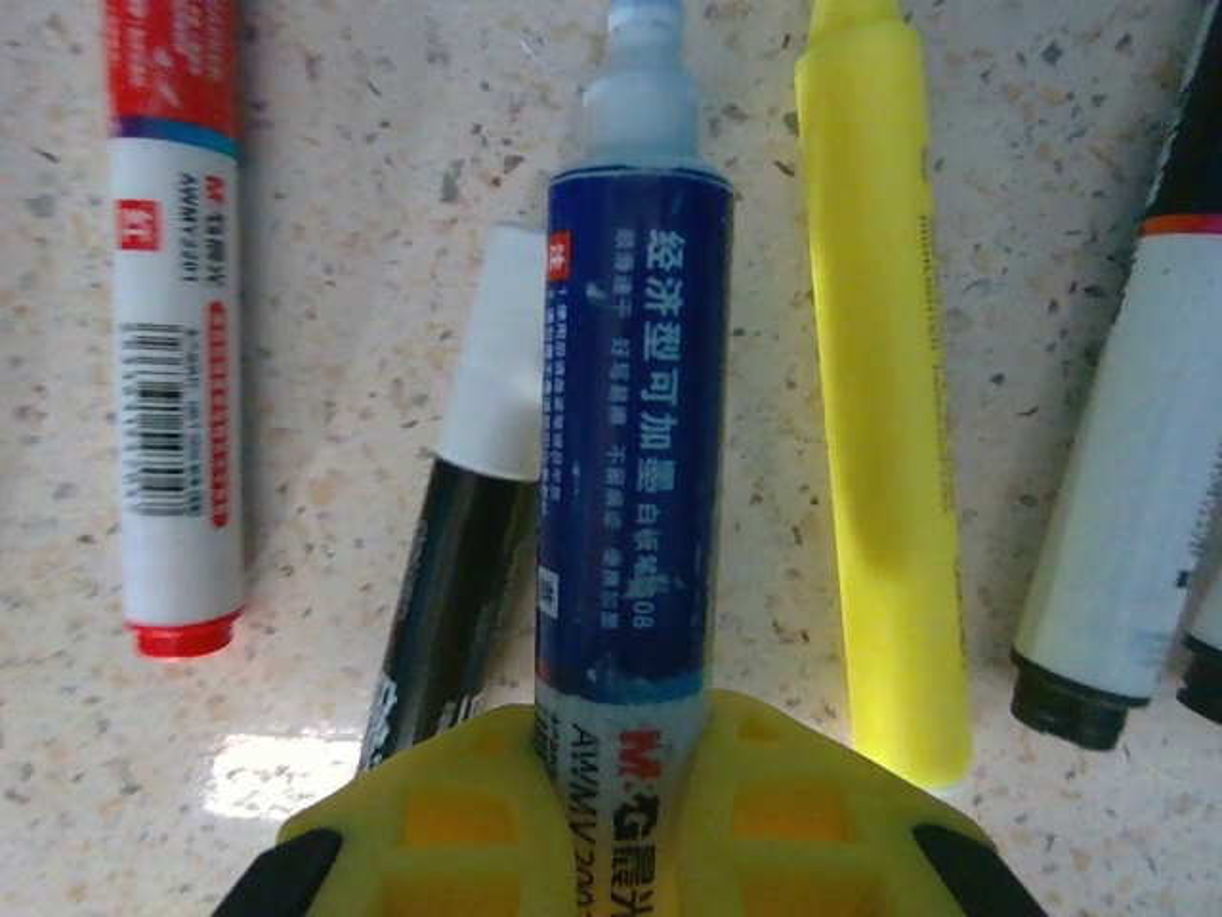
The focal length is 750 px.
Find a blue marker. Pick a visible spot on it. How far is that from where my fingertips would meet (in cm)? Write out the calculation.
Where the fingertips would meet: pixel (624, 744), depth ≈ 9.3 cm
Blue marker: pixel (627, 421), depth ≈ 6.7 cm
Forward = object depth − fingertip depth = 6.7 − 9.3 = -2.6 cm
Right of the fingertips ≈ 0.0 cm
Down from the fingertips ≈ -3.9 cm
Distance = √(forward² + right² + down²) = √((-2.6)² + 0.0² + (-3.9)²) = 4.7 cm
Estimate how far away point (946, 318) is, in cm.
10.1
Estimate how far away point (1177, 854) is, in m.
0.109
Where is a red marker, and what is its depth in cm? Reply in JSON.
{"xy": [176, 325], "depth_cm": 9.6}
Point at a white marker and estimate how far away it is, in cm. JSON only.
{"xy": [1117, 497], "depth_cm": 8.5}
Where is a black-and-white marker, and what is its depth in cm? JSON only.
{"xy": [468, 574], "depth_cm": 9.8}
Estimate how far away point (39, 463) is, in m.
0.116
